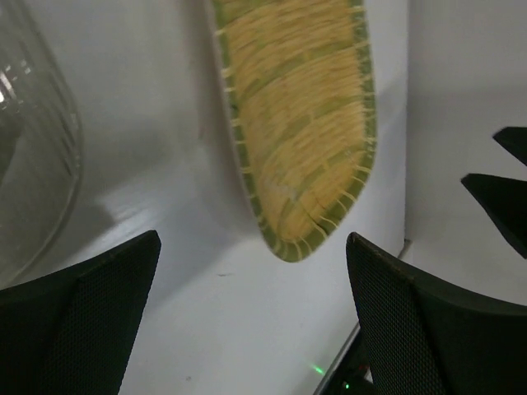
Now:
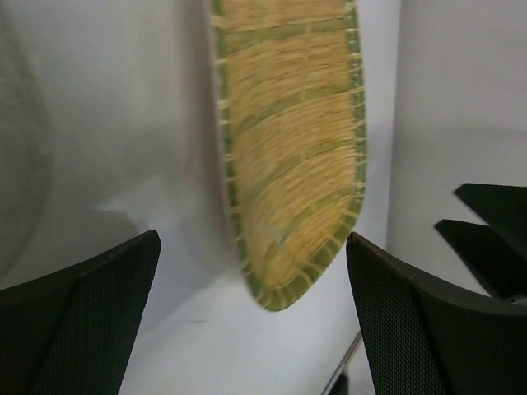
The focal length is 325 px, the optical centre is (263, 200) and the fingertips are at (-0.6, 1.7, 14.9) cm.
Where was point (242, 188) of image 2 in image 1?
[252, 150]
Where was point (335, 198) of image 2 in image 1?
[347, 155]
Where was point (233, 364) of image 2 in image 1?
[258, 309]
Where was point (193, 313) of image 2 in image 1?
[216, 268]
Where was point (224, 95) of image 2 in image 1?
[227, 63]
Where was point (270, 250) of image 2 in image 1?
[285, 207]
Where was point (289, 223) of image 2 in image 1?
[302, 181]
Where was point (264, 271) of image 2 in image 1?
[280, 227]
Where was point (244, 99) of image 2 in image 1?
[248, 66]
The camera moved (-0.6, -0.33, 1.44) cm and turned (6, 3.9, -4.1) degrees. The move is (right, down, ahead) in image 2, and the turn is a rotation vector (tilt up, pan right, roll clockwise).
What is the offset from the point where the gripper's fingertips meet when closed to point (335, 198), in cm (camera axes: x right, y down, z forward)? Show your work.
In image 1: (347, 155)
Lens distortion: small
Corrected for the turn = (347, 155) rotated by (-6, -3.9, 4.1) degrees = (325, 195)
Parallax in x = 325 - 335 = -10 px
Pixels from centre = 325 - 263 = 62 px
Depth = (focal length * move right - pixels from centre * move ahead) / parallax = (325 * (-0.6) - 62 * 1.44) / (-10) = (-195 - 89.28) / (-10) = -284.28 / (-10) = 28.4 cm
Right of the camera = (x - centre x) * depth / focal length = (335 - 263) * 28.4 / 325 = 6.3 cm
Down from the camera = (y - centre y) * depth / focal length = (198 - 200) * 28.4 / 325 = -0.2 cm
From the fingertips = (right, down, depth) - fingertips = (6.3, -0.2, 28.4) - (-0.6, 1.7, 14.9) = (6.9, -1.9, 13.5) cm
Between the fingers? no
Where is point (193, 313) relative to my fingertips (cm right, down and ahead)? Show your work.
In image 1: (216, 268)
Lens distortion: small, but the point shifts too little to triangulate reliably
Estimated depth: about 19.1 cm
Right of the camera = (x - centre x) * depth / focal length = (193 - 263) * 19.1 / 325 = -4.1 cm
Down from the camera = (y - centre y) * depth / focal length = (313 - 200) * 19.1 / 325 = 6.6 cm
From the fingertips = (right, down, depth) - fingertips = (-4.1, 6.6, 19.1) - (-0.6, 1.7, 14.9) = (-3.5, 4.9, 4.2) cm
Between the fingers? no
